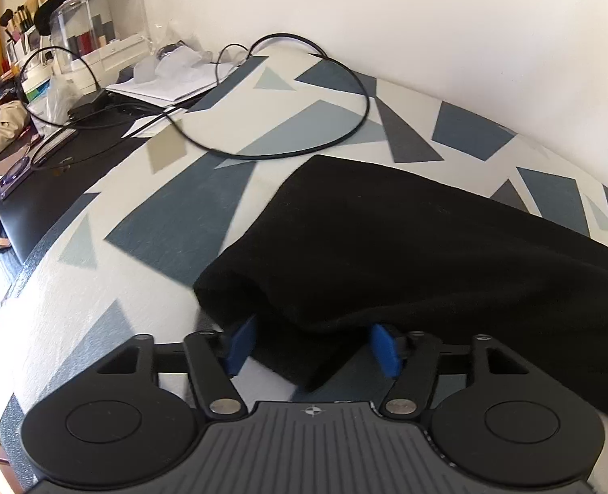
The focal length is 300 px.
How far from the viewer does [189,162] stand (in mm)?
265

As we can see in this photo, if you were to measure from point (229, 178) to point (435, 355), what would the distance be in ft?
0.712

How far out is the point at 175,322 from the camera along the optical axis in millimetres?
172

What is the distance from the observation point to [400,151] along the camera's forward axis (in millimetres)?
265

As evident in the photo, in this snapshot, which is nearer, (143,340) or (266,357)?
(143,340)

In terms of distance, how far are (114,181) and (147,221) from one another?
0.275 ft

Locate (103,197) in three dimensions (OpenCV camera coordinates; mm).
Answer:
(-194, -48, 241)

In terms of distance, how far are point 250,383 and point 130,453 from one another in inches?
4.40

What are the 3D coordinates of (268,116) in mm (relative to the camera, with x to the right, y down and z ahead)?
(-40, -142, 305)

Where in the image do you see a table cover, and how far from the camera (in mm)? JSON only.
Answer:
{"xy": [157, 232], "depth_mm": 214}

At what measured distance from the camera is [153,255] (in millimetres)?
201

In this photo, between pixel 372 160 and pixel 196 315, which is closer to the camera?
pixel 196 315

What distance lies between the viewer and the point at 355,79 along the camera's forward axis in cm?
34.6

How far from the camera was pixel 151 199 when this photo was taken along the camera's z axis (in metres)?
0.236

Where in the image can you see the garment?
(390,248)

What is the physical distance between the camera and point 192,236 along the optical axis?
211mm

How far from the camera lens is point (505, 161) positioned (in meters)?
0.262

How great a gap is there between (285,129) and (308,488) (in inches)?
11.77

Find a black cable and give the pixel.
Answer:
[351,132]

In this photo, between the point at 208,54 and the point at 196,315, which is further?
the point at 208,54
